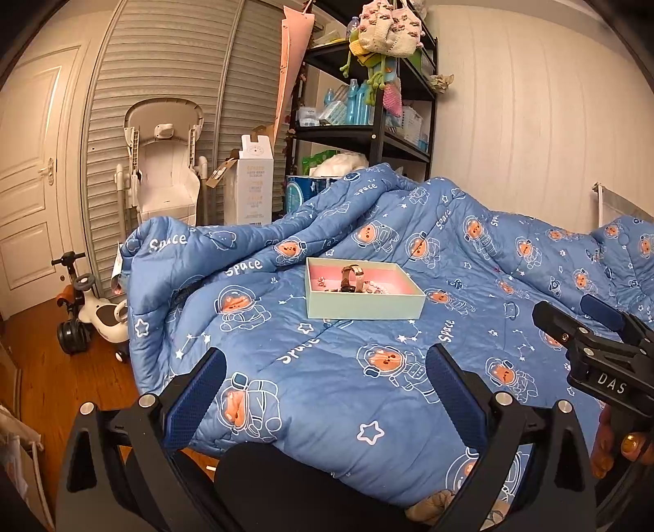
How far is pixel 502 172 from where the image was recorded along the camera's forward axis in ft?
3.810

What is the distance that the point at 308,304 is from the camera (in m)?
0.403

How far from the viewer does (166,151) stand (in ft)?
3.537

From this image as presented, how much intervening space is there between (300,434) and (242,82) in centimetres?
196.5

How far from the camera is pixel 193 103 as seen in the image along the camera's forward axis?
3.447 feet

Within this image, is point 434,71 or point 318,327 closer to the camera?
point 318,327

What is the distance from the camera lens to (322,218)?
65.1cm

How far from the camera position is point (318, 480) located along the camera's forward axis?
0.621ft

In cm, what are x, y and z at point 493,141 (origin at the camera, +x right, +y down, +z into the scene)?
(103.0, -82.6, 113.2)

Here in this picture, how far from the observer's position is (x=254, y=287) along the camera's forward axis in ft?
1.405

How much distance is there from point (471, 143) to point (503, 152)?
22.2cm

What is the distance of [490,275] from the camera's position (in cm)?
61.2

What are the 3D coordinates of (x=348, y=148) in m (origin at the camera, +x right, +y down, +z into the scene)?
(0.129, -0.732, 1.317)

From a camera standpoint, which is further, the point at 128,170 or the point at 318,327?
the point at 128,170

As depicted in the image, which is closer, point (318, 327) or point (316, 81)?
point (318, 327)

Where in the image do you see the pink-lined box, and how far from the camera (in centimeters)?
(363, 309), 40.2 centimeters

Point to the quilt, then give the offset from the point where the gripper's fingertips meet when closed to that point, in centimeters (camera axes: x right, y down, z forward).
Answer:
[327,393], offset (0.1, 9.3, 12.0)

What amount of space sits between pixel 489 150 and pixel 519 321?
4.242 feet

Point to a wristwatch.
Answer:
(351, 278)

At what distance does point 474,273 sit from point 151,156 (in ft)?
5.176
